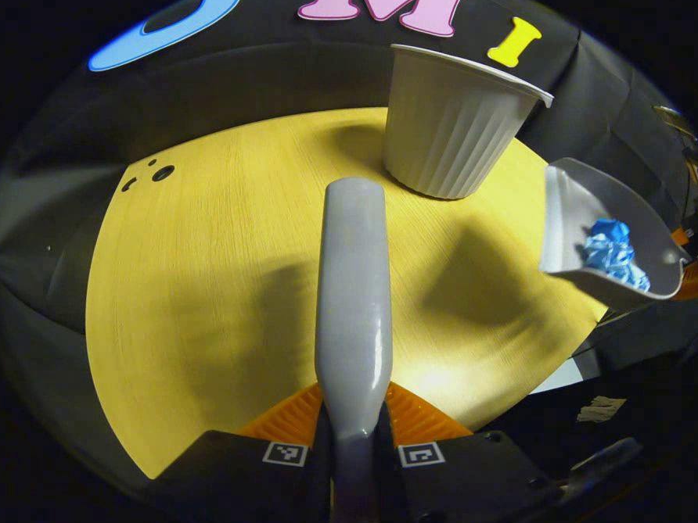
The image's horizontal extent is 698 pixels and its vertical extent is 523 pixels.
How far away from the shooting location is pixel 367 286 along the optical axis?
0.365 feet

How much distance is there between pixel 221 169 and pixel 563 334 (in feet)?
1.84

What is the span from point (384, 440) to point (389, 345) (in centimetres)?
4.8

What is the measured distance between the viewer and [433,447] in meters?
0.06

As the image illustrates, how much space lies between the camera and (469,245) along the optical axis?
27.9cm

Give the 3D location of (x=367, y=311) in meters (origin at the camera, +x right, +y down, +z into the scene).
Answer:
(0.008, 0.025, 0.106)

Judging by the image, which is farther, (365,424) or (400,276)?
(400,276)

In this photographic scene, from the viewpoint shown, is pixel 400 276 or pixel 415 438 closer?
pixel 415 438

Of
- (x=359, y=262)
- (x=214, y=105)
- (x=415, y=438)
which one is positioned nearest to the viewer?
(x=415, y=438)

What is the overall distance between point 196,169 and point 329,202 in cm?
35.2

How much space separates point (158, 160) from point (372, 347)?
56.2cm

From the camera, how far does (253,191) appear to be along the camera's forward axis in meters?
0.31

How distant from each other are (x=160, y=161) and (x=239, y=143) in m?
0.19

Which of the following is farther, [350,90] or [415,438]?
[350,90]

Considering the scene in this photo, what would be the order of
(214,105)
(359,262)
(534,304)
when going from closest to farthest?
1. (359,262)
2. (534,304)
3. (214,105)

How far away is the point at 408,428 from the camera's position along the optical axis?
8.2cm

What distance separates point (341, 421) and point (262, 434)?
0.04 metres

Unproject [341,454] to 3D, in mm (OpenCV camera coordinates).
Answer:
(-4, 96, 79)

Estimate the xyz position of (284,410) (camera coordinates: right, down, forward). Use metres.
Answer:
(-0.032, 0.081, 0.098)

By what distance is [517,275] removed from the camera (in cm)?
25.9

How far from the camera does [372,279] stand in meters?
0.11

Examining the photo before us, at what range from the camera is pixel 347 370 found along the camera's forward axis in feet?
0.31

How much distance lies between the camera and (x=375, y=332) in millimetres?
102
